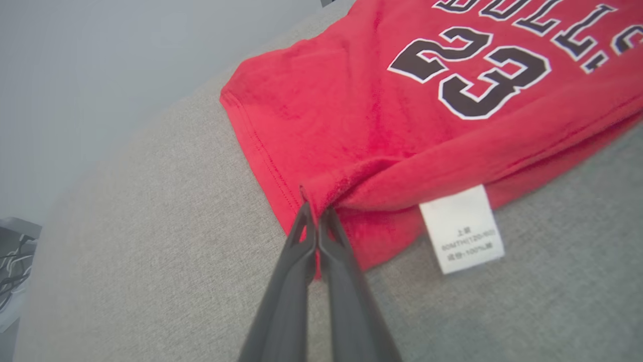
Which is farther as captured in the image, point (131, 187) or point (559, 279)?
point (131, 187)

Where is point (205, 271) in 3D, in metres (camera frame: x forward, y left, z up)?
(0.167, 0.080, -0.055)

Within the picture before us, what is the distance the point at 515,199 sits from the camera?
134mm

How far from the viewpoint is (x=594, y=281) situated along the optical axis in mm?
111

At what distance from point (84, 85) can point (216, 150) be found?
41.4cm

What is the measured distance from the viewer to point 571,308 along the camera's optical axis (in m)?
0.109

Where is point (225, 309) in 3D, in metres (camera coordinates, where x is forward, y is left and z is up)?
(0.150, 0.060, -0.073)

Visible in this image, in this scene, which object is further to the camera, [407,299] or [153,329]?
[153,329]

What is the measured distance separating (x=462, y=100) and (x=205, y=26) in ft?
1.669

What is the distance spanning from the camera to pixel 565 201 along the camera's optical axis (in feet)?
0.415

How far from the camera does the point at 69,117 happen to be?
43.6 cm

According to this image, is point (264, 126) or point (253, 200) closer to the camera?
point (253, 200)

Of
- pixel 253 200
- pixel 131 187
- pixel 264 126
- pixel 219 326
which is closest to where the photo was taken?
pixel 219 326

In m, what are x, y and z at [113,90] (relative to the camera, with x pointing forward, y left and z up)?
(0.452, 0.400, 0.194)

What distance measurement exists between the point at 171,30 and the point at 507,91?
0.542 m

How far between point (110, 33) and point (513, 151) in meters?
0.588

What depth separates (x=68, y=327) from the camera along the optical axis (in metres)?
0.185

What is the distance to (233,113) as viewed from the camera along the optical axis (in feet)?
0.762

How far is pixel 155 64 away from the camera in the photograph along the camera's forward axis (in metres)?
0.461

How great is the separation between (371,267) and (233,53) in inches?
21.74

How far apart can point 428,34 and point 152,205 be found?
0.919ft

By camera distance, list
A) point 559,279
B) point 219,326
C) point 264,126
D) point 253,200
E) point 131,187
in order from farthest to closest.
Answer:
1. point 131,187
2. point 264,126
3. point 253,200
4. point 219,326
5. point 559,279

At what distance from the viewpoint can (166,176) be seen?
231 millimetres
